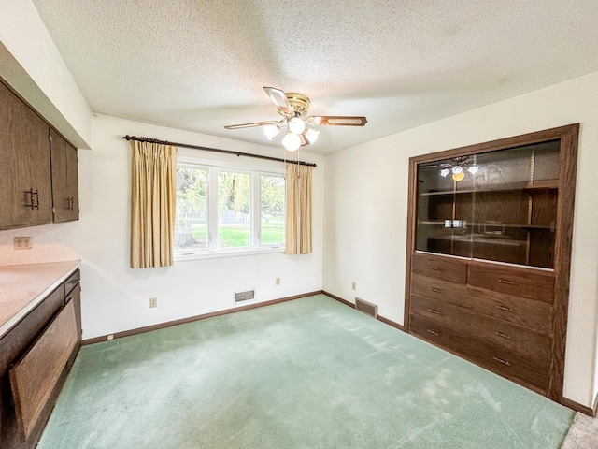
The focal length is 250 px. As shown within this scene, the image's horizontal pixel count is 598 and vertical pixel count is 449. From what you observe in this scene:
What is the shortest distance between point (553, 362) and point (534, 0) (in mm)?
2519

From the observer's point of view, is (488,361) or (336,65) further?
(488,361)

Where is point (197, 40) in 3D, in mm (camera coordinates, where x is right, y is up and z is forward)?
(-635, 1150, 1584)

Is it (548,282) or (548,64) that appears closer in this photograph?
(548,64)

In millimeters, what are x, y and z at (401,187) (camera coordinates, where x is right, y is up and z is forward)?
(1326, 478, 3279)

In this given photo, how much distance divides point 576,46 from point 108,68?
125 inches

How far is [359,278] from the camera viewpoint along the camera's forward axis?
154 inches

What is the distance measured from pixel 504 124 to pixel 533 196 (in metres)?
0.71

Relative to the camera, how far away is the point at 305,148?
410cm

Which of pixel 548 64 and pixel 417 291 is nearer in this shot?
pixel 548 64

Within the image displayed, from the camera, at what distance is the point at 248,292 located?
390cm

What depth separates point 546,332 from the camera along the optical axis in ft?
6.84

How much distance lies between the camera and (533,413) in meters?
1.90

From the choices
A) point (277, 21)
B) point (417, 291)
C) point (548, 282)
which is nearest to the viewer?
point (277, 21)

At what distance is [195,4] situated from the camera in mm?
1301

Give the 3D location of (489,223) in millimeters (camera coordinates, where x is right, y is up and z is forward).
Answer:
(1947, 14, 2590)

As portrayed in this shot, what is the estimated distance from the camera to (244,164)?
3.76m

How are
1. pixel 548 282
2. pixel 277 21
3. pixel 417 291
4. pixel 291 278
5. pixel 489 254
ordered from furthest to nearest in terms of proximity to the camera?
pixel 291 278 > pixel 417 291 > pixel 489 254 > pixel 548 282 > pixel 277 21

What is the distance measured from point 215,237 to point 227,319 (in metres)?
1.16

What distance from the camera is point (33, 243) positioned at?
2.51m

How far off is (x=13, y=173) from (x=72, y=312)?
1353mm

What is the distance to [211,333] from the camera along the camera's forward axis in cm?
310

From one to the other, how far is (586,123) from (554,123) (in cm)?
18
